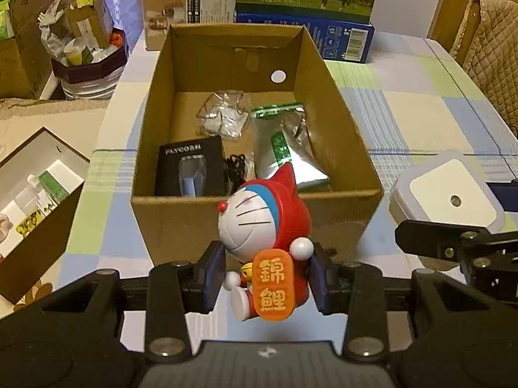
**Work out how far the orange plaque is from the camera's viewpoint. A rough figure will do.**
0.13 m.

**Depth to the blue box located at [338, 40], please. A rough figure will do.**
0.64 m.

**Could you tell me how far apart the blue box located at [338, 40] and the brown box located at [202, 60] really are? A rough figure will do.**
0.29 m.

